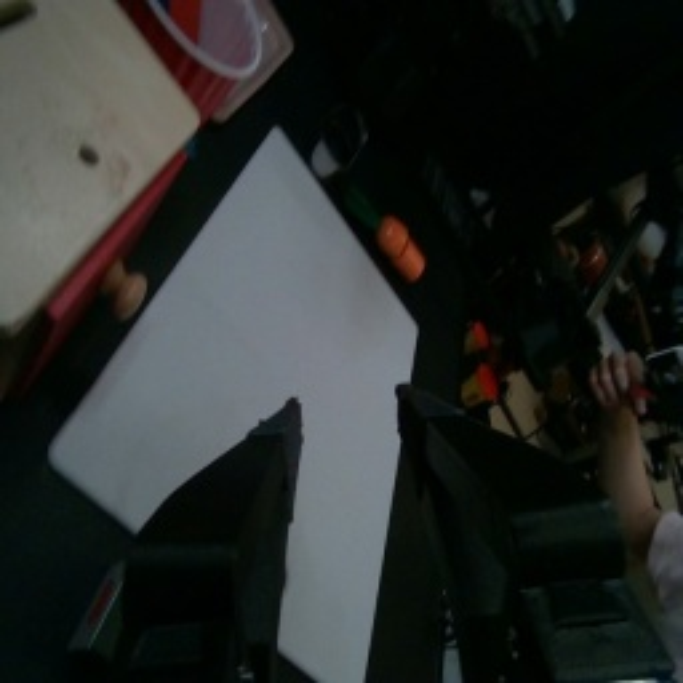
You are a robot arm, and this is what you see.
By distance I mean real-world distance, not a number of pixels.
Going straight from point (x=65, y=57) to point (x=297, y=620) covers 29cm.
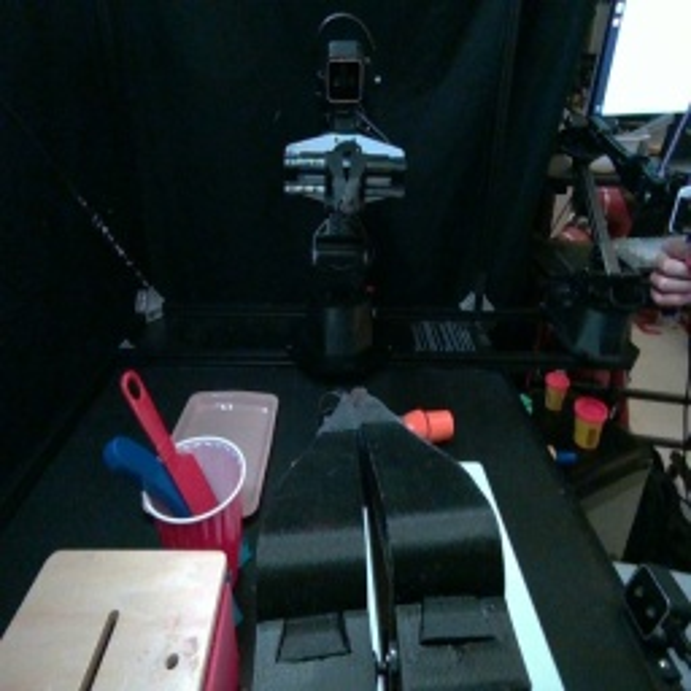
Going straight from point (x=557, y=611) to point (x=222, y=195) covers 75cm.
